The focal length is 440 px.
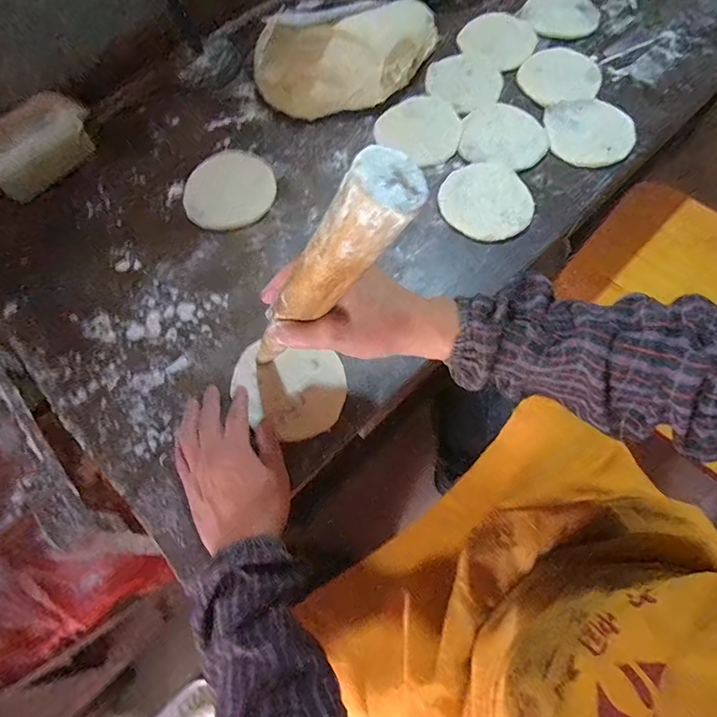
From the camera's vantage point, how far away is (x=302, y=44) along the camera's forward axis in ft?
1.818

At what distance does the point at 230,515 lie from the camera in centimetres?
37.5

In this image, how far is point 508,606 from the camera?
447mm

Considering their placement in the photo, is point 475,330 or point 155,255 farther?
point 155,255

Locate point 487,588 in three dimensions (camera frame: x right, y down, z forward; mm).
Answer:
(136, 243, 463)

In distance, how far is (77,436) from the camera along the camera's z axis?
0.452 meters

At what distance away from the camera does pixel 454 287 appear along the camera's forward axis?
50.7 cm

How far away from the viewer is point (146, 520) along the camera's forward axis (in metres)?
0.421

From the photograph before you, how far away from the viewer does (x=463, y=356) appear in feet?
1.063

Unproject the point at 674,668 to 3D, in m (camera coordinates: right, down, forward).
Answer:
(0.170, 0.167, 0.236)

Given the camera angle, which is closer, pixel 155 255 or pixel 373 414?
pixel 373 414

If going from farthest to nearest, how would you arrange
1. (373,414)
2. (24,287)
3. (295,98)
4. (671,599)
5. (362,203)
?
1. (295,98)
2. (24,287)
3. (373,414)
4. (671,599)
5. (362,203)

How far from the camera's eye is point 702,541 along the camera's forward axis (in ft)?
1.435

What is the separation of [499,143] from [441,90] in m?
0.121

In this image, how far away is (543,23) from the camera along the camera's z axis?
657 millimetres

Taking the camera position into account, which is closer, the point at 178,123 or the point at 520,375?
the point at 520,375

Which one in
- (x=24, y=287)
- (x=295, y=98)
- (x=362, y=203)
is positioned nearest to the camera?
(x=362, y=203)

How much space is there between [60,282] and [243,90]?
36.6 centimetres

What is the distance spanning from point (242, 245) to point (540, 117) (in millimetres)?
434

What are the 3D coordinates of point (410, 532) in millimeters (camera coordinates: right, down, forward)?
(72, 238, 603)

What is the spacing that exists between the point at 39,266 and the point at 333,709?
0.556 m

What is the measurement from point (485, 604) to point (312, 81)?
657 mm

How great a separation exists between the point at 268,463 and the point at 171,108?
52.8cm
